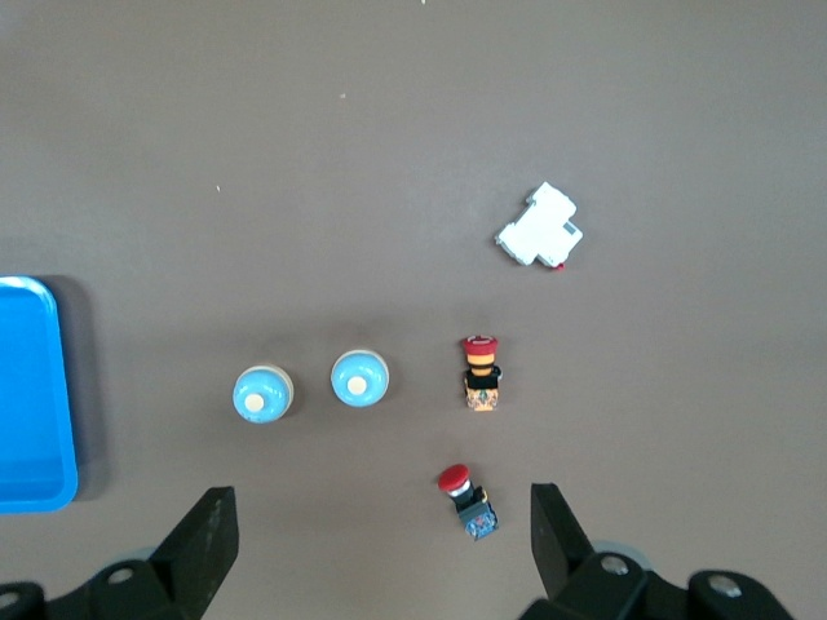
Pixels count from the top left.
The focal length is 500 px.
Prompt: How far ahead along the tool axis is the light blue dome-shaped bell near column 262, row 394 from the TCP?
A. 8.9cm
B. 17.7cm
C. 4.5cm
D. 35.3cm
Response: D

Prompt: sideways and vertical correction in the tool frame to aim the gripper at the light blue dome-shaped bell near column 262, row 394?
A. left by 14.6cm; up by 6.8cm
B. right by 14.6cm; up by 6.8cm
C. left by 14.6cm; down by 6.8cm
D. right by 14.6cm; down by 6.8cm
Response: C

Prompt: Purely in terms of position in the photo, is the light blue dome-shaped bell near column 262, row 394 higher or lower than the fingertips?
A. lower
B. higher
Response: B

